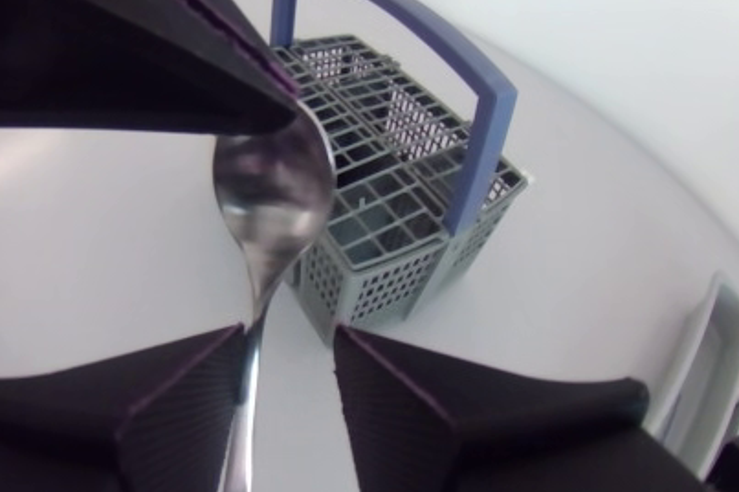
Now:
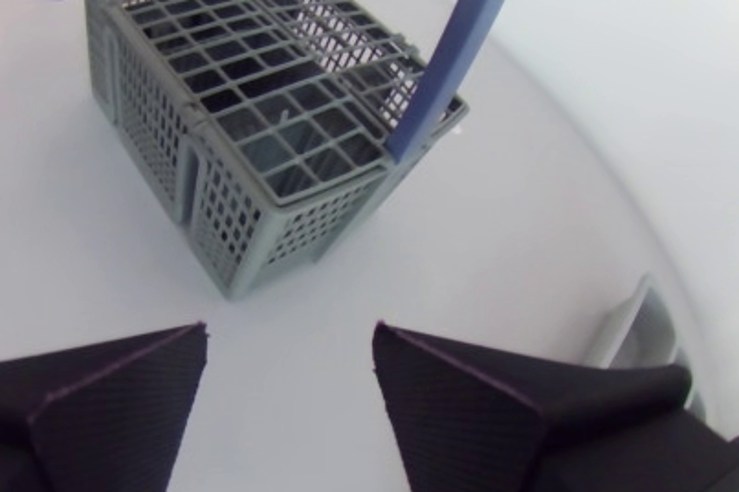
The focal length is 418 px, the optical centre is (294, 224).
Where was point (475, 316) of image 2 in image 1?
[570, 346]
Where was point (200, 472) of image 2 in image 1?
out of view
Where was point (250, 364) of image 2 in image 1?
hidden
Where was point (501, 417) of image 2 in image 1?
on the gripper
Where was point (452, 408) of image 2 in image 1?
on the gripper
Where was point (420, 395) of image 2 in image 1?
on the gripper
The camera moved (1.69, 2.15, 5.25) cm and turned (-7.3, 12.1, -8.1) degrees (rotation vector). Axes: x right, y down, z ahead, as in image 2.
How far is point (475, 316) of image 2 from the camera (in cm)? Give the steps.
In image 1: (570, 346)
Lens distortion: too large to triangulate
Estimated depth ≈ 30.0 cm
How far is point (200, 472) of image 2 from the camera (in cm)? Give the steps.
In image 1: out of view, so can't triangulate
Estimated depth ≈ 19.9 cm
